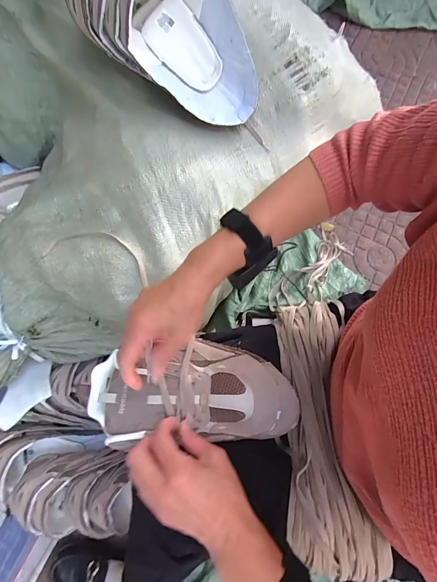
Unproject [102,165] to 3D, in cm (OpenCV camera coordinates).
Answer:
(-19.3, -21.3, 54.6)

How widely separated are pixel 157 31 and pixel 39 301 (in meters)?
0.48

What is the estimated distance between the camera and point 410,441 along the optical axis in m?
0.21

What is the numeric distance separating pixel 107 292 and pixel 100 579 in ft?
1.83

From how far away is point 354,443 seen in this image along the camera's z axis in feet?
0.98

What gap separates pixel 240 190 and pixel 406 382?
1.419 feet

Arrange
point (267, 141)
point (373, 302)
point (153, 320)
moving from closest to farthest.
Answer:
point (373, 302)
point (153, 320)
point (267, 141)

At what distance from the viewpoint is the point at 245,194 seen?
1.862 ft

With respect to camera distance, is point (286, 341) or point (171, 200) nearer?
point (286, 341)

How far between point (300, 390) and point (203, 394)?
0.406 feet

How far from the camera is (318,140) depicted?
0.61 m

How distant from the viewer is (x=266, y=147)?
0.58m

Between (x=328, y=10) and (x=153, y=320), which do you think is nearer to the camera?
(x=153, y=320)

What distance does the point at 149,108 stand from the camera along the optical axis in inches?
21.64

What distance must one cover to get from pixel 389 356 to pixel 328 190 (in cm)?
18.2

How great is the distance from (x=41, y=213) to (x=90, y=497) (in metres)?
0.52

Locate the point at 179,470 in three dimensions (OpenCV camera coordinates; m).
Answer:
(-0.035, 0.170, 0.307)

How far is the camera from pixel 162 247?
0.52m

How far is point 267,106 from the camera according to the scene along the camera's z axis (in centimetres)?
57.7

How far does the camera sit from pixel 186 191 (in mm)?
538

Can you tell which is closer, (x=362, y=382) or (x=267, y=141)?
(x=362, y=382)

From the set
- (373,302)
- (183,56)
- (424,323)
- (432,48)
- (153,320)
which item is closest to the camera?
(424,323)

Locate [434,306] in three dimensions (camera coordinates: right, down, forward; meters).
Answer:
(0.150, 0.011, 0.210)
